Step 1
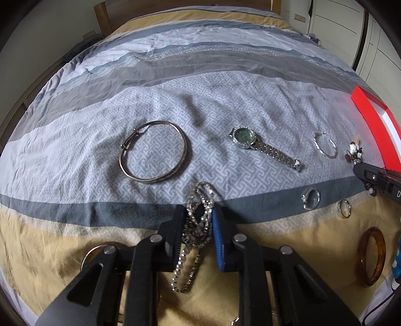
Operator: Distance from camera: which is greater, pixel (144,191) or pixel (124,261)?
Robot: Pixel (144,191).
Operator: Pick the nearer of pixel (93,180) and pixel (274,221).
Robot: Pixel (274,221).
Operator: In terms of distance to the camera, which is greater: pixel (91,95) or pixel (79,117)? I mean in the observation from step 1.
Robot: Pixel (91,95).
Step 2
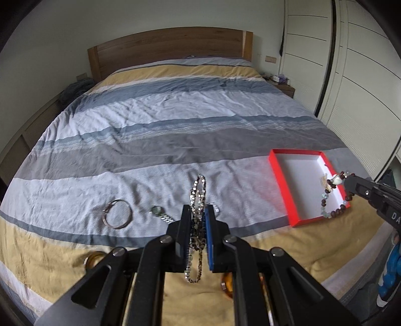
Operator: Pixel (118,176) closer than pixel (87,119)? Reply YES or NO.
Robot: YES.
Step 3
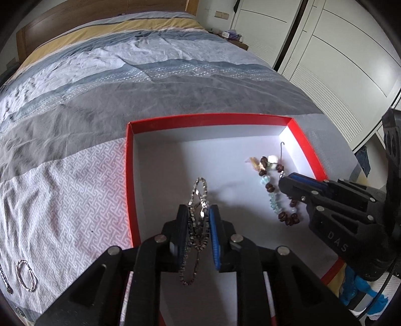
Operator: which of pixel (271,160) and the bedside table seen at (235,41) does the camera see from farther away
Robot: The bedside table seen at (235,41).
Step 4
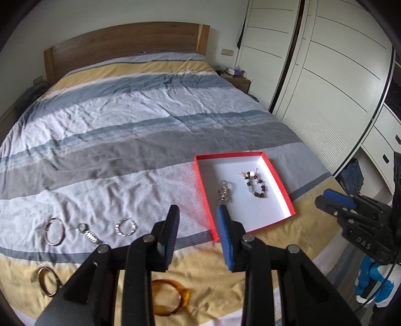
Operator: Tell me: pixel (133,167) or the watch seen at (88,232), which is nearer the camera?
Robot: The watch seen at (88,232).
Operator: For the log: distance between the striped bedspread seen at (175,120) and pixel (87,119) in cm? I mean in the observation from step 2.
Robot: 52.0 centimeters.
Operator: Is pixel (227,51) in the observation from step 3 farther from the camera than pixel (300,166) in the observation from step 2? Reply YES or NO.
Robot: YES.
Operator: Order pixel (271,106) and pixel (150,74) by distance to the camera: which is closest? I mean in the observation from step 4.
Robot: Pixel (150,74).
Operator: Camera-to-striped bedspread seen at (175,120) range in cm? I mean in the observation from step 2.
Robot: 56.2 centimeters.
